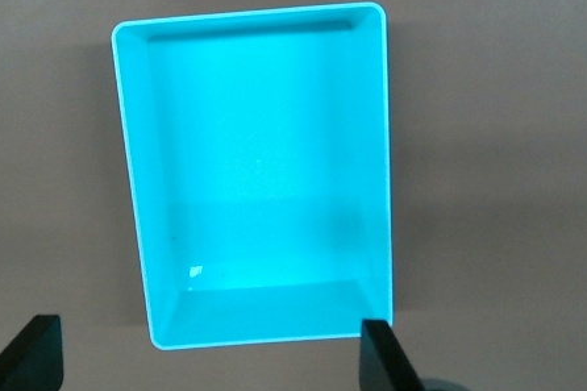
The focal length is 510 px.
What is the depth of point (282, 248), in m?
0.58
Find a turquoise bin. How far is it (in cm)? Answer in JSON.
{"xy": [253, 109], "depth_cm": 55.0}
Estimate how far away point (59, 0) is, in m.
0.54
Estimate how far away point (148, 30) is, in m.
0.47
